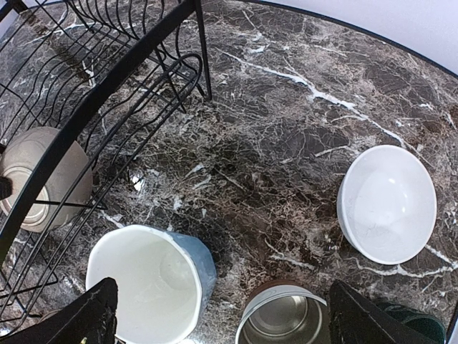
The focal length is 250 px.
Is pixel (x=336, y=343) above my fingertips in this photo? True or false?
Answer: False.
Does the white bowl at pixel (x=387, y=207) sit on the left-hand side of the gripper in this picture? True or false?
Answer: False.
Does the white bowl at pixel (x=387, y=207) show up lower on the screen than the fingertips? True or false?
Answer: False.
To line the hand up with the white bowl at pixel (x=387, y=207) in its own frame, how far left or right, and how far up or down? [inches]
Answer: Right 7.0 in and down 1.7 in.
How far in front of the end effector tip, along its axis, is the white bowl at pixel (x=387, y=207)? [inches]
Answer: Around 4.9 in.
